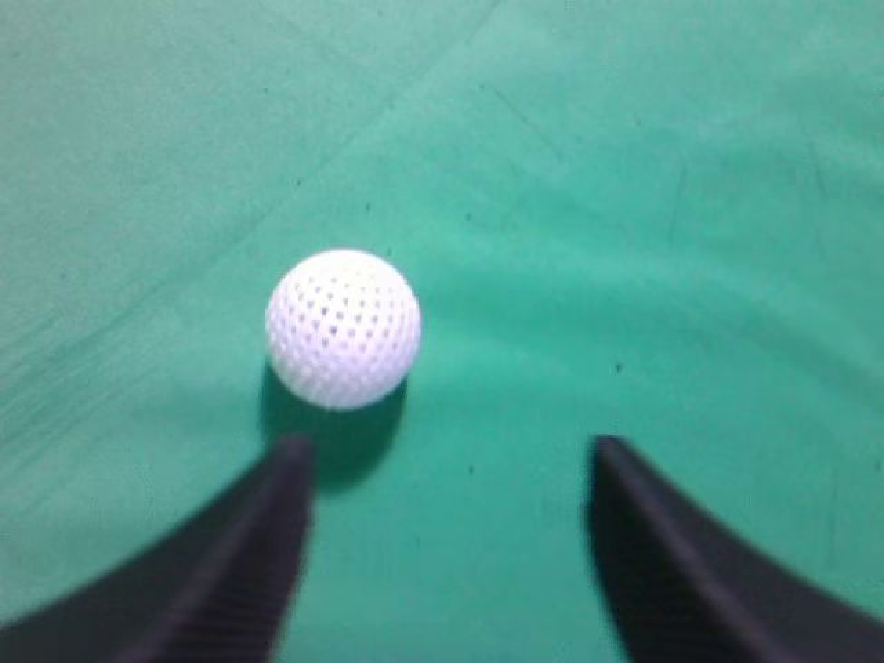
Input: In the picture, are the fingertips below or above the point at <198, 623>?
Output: above
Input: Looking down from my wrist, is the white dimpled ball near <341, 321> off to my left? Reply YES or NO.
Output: YES
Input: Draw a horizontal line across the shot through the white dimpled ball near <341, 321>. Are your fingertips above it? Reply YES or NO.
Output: NO
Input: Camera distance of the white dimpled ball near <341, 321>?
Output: 6.0 inches
